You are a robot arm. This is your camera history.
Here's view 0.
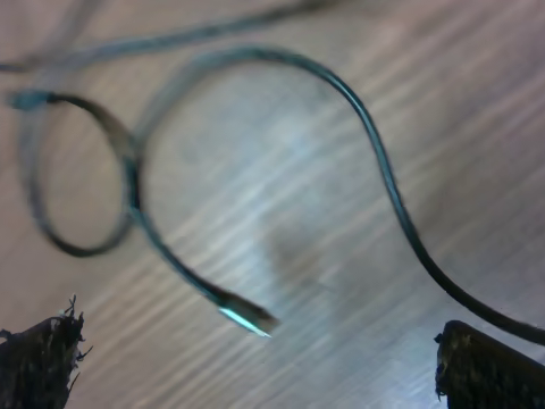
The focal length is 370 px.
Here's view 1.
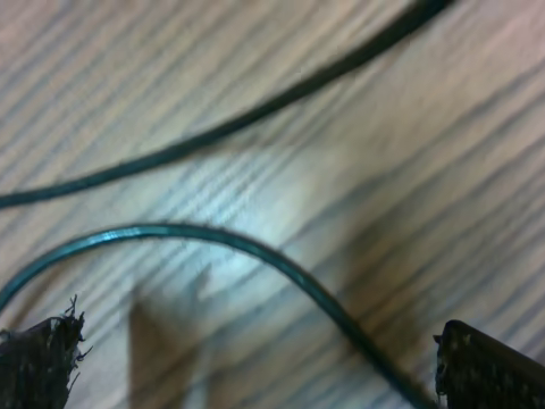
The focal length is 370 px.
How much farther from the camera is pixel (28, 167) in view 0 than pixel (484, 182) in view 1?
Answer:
115 millimeters
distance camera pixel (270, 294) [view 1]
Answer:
about 124 millimeters
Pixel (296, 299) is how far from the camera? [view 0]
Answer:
about 200 millimeters
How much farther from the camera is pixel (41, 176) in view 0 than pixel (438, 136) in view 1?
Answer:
111 millimeters
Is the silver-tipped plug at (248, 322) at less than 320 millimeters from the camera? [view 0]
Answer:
yes
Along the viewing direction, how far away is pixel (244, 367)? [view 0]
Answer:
about 208 millimeters
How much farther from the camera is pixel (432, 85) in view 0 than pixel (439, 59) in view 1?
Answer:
52 millimeters
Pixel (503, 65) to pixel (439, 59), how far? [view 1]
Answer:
about 21 millimeters
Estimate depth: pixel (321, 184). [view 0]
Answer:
about 194 millimeters
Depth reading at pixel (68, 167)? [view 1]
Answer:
about 134 millimeters
